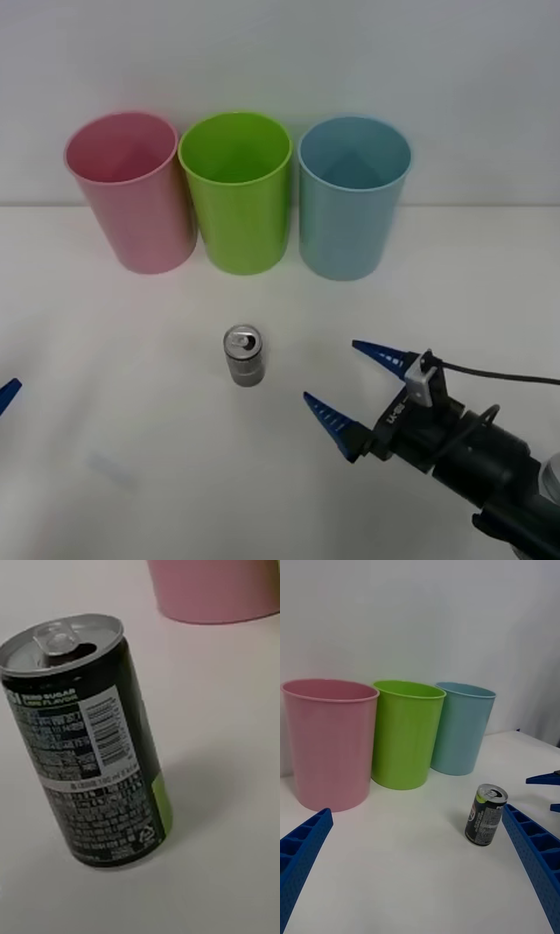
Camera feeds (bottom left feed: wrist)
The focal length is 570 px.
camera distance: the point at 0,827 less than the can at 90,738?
nope
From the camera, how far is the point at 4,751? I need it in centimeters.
roughly 37.6 centimeters
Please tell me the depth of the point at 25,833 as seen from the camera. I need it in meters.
roughly 0.302 meters
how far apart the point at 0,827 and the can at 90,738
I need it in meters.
roughly 0.110 meters
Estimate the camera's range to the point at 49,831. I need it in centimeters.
roughly 29.8 centimeters
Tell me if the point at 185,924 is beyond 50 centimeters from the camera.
nope
